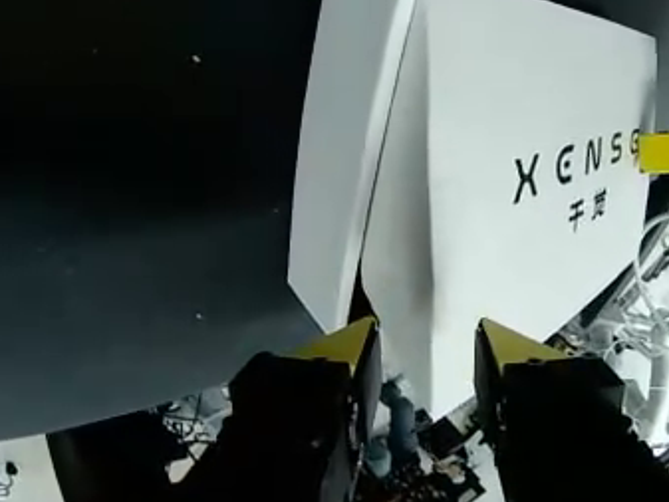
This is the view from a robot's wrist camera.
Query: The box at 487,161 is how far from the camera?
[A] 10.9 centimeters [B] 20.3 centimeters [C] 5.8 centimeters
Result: [A] 10.9 centimeters
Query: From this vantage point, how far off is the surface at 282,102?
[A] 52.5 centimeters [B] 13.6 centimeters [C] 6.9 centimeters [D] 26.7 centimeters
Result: [B] 13.6 centimeters
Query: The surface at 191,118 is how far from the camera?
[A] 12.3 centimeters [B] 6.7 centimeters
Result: [A] 12.3 centimeters
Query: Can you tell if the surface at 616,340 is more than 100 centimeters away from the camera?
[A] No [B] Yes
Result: [B] Yes
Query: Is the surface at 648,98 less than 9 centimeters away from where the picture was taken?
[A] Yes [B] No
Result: [B] No
